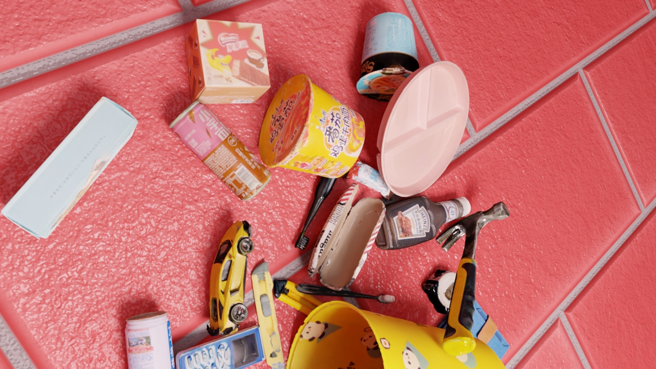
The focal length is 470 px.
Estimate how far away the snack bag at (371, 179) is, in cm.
78.2
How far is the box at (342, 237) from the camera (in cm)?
71.6
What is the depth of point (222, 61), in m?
0.624
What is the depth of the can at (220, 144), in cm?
65.4
